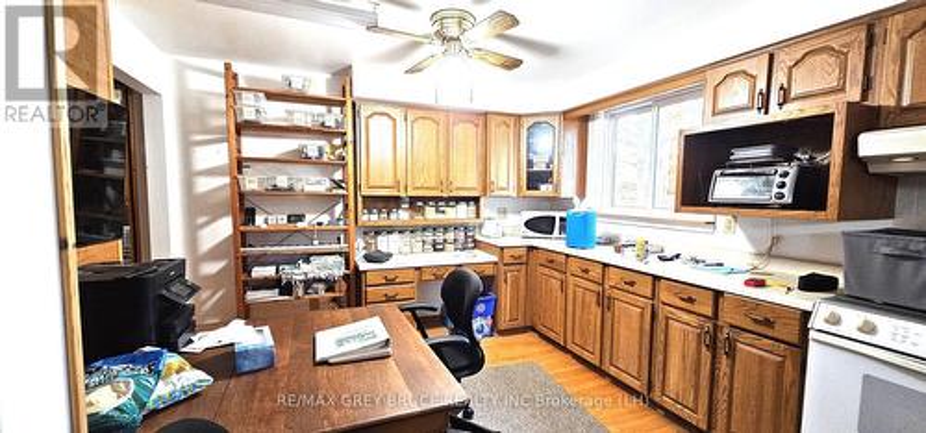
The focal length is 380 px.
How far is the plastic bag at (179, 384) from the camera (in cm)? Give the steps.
Opposite edges: (146, 411), (213, 379)
Real span ~ 21.7 cm
Apparent span = sqrt((213 - 146)**2 + (411 - 379)**2) = 74 px
Distance from the camera = focal length * real span / apparent span = 380 * 21.7 / 74 = 111.4 cm
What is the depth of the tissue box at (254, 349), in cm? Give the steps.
Opposite edges: (255, 327), (255, 371)
Real span ~ 15.0 cm
Apparent span = 371 - 327 = 44 px
Distance from the camera = focal length * real span / apparent span = 380 * 15.0 / 44 = 129.5 cm
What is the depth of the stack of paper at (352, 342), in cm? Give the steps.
Opposite edges: (314, 348), (390, 336)
Real span ~ 28.5 cm
Apparent span = sqrt((390 - 314)**2 + (348 - 336)**2) = 77 px
Distance from the camera = focal length * real span / apparent span = 380 * 28.5 / 77 = 140.6 cm
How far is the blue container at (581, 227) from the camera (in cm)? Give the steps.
Opposite edges: (580, 209), (580, 249)
Real span ~ 31.8 cm
Apparent span = 249 - 209 = 40 px
Distance from the camera = focal length * real span / apparent span = 380 * 31.8 / 40 = 302.1 cm
